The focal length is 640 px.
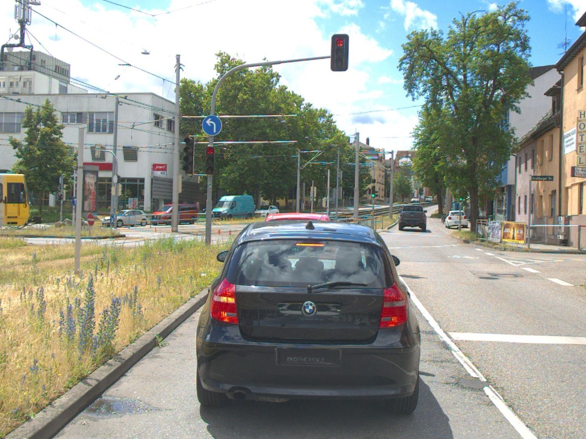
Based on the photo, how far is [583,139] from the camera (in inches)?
1046

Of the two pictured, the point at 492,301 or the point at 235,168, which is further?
the point at 235,168

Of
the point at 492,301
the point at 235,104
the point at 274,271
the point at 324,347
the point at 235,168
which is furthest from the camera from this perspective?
the point at 235,104

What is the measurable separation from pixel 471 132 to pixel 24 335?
33.1 meters

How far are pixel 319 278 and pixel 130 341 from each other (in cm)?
286

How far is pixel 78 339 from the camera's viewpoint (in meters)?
5.96

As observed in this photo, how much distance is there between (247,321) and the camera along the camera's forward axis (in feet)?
14.5

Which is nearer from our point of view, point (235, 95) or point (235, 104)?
point (235, 95)

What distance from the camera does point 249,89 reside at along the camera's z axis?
7386cm

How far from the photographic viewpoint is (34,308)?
7.53 metres

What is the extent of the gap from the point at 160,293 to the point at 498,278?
28.6 ft

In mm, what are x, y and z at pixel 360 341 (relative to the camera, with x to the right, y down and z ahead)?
(455, 789, 4368)

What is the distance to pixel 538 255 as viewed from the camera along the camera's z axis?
23921 mm

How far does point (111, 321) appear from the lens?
6629 mm

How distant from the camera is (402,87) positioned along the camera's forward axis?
1532 inches

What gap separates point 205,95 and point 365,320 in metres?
76.9

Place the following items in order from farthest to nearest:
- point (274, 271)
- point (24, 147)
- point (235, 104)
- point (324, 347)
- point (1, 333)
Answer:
point (235, 104)
point (24, 147)
point (1, 333)
point (274, 271)
point (324, 347)

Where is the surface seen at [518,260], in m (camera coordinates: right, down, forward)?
(7.36, 1.27, 21.05)

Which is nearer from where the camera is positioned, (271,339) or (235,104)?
(271,339)

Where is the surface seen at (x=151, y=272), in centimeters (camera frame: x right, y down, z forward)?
(-259, 92, 1172)

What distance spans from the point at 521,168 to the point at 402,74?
12098 mm

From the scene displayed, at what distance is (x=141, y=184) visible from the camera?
68955 mm

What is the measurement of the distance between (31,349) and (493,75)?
1361 inches
